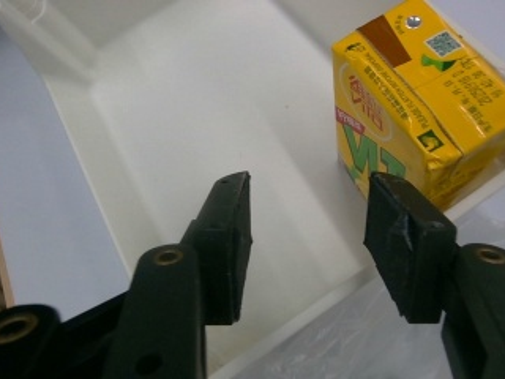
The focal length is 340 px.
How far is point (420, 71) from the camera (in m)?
0.120
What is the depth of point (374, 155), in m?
0.150
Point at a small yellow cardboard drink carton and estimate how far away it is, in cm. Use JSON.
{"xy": [420, 101], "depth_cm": 11.6}
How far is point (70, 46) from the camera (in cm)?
26.7
